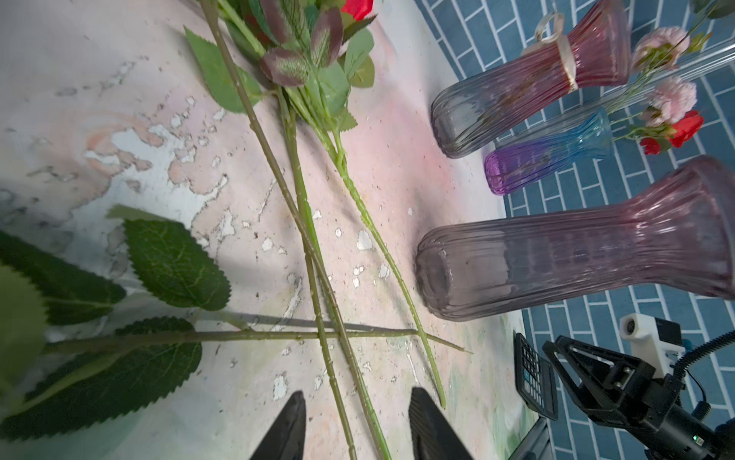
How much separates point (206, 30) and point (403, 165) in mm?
218

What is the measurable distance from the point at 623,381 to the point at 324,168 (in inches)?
15.49

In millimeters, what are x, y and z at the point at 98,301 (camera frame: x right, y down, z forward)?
(-91, 16, 91)

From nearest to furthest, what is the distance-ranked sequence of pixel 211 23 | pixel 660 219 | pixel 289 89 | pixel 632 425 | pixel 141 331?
pixel 141 331 < pixel 211 23 < pixel 289 89 < pixel 660 219 < pixel 632 425

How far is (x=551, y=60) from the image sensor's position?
32.1 centimetres

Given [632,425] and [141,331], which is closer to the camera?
[141,331]

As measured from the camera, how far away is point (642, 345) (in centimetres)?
32.1

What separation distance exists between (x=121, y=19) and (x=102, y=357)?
14.5cm

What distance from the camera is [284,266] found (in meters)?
0.166

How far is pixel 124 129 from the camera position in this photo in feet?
0.385

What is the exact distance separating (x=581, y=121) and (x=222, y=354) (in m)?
0.744

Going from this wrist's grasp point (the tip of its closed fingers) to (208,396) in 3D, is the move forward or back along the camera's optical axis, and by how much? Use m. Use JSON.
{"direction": "forward", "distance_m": 0.028}

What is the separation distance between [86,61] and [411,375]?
287 mm

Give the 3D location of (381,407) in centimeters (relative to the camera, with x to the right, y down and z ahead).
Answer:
(1.9, 11.8, 20.9)

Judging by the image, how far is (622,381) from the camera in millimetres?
291

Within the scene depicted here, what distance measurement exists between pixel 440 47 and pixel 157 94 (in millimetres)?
576

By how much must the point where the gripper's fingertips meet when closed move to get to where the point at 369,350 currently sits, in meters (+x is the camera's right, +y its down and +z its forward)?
(0.010, 0.025, 0.117)

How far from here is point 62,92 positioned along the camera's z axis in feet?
0.344

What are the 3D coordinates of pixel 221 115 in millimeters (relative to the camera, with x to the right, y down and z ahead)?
(-81, -75, 153)

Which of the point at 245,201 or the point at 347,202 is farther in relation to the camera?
the point at 347,202

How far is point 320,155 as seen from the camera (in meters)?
0.209

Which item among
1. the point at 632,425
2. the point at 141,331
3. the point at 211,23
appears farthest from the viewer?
the point at 632,425

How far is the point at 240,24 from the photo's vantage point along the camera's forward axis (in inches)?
5.57

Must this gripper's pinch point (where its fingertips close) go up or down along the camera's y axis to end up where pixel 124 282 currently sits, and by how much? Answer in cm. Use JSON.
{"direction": "up", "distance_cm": 3.9}

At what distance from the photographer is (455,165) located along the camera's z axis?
0.467 metres

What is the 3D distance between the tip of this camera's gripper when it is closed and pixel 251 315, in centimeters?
7.9

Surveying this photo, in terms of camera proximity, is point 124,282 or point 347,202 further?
point 347,202
